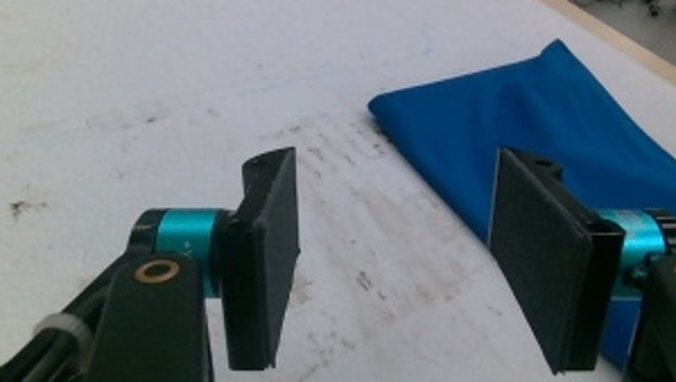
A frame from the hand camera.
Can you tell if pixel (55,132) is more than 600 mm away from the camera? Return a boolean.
false
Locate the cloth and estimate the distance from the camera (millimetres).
(573,125), 319 mm
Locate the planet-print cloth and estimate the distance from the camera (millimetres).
I can't find the planet-print cloth in this picture.
